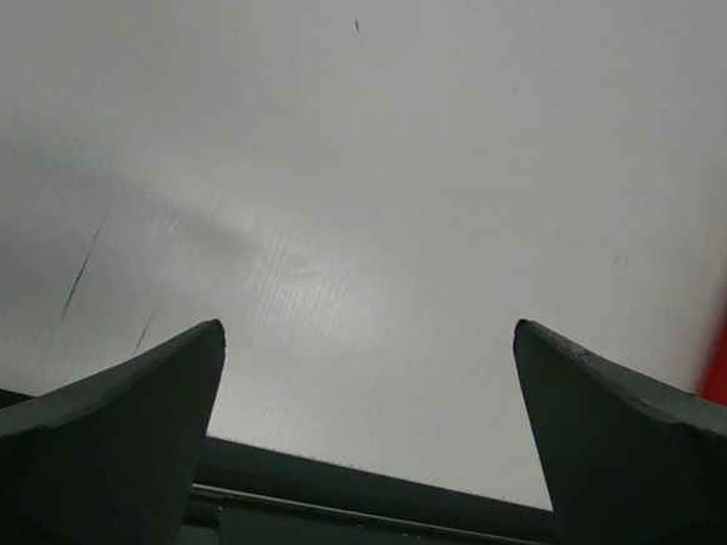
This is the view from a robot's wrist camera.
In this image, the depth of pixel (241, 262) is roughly 29.1 cm.
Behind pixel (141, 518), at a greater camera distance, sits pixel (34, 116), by 14.7 cm.
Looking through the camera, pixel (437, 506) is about 37.6 cm away.
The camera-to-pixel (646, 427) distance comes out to 7.6 cm.
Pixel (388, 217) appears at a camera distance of 32.9 cm.
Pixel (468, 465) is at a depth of 38.0 cm.
